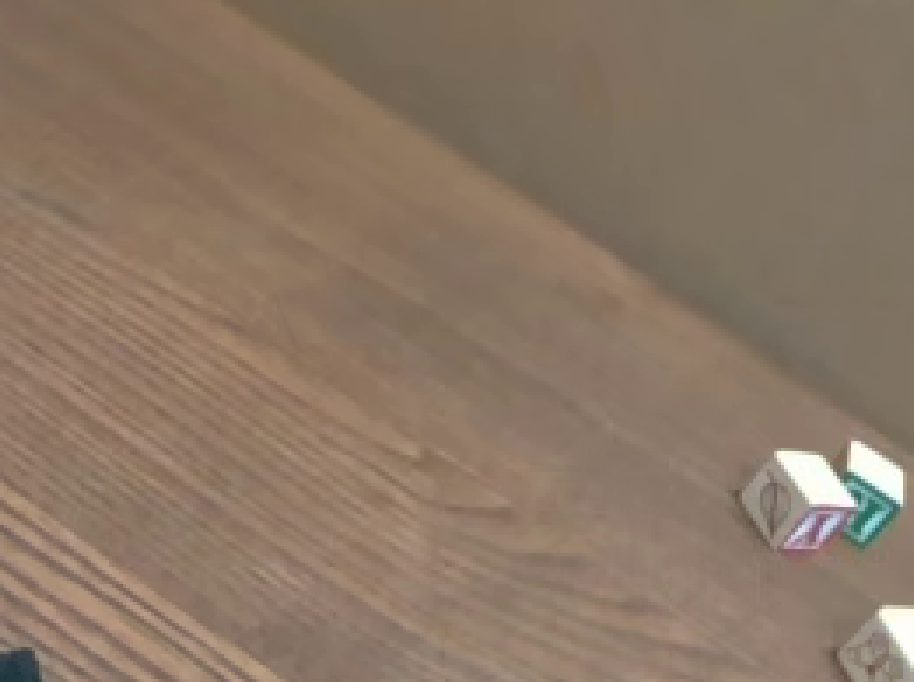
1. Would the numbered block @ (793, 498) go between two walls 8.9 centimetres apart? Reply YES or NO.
YES
